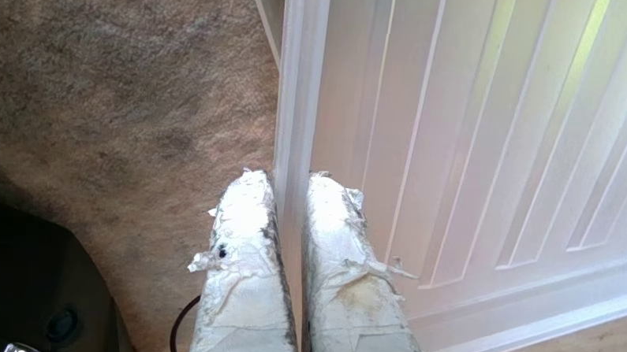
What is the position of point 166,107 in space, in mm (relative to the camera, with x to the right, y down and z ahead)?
(-113, -52, 383)

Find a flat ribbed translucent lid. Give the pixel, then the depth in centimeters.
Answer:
(524, 129), 20.9 centimeters

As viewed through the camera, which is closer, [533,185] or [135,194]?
[533,185]

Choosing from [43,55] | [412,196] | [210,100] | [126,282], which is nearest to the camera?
[412,196]

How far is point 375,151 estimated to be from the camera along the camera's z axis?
189mm

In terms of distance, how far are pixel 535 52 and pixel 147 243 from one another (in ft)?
1.355

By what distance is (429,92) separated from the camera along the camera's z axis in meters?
0.186

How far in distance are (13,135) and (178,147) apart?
0.130 metres

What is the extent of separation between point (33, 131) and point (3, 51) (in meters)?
0.072

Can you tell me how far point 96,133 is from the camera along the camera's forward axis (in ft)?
1.279

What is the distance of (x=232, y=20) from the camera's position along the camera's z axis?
0.342 meters

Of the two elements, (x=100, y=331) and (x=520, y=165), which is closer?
(x=520, y=165)

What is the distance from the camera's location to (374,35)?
172 mm

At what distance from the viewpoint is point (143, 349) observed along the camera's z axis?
2.238 feet

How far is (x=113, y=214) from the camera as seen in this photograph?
465mm

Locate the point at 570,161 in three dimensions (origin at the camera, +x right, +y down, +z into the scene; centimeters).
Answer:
(10.5, -0.5, 22.6)

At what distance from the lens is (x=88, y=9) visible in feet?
1.042

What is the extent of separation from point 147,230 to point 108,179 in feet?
0.263
